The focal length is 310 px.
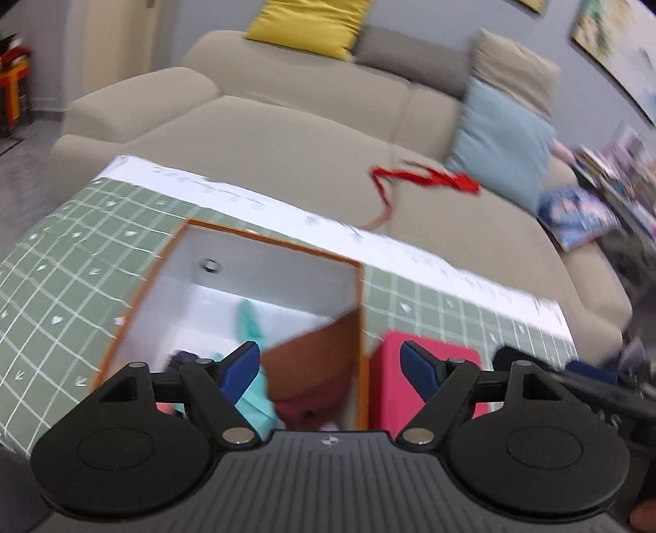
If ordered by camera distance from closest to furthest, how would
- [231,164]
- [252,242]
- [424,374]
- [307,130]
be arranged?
[424,374], [252,242], [231,164], [307,130]

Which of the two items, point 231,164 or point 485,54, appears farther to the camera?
point 485,54

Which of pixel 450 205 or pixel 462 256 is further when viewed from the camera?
pixel 450 205

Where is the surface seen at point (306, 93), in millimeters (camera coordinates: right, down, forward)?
(-84, -680, 1018)

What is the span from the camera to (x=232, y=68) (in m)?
0.988

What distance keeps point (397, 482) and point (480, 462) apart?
17 millimetres

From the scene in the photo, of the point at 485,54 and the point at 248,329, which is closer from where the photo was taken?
the point at 248,329

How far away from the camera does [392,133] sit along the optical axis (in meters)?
1.076

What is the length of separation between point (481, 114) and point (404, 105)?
297 millimetres

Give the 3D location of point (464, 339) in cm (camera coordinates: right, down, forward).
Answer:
(22.4, 10.9, 46.4)

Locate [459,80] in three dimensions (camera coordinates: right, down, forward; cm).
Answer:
(51.4, -75.8, 95.3)

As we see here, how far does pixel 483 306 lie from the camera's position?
0.540 m

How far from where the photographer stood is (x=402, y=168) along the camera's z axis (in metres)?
0.847

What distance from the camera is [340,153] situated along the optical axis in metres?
0.821

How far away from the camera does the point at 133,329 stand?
22.8 centimetres

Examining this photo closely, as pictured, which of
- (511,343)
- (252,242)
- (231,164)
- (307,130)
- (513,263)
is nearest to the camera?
(252,242)

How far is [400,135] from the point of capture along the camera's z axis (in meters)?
1.078

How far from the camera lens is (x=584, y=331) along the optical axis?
688mm

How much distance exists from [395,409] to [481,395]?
0.162 m

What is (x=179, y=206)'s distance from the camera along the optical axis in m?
0.490

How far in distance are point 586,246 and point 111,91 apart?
1760mm

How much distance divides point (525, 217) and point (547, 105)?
0.585 m

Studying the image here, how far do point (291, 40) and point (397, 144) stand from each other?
0.593 m
